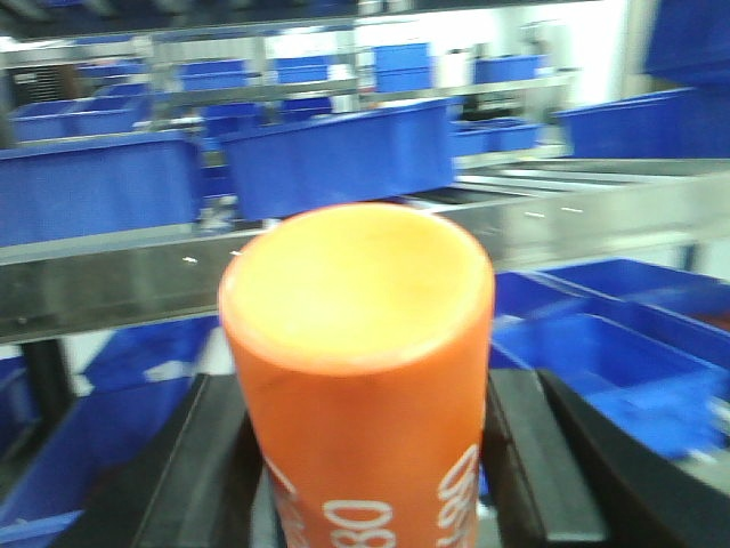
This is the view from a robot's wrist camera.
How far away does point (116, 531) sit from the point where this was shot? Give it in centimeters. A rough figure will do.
7
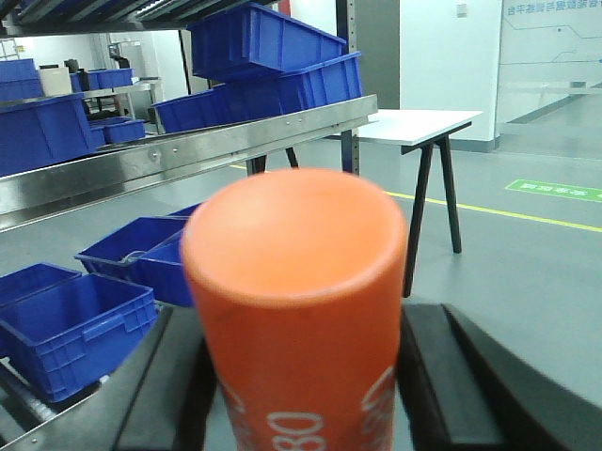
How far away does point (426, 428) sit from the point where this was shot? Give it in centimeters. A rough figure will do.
8
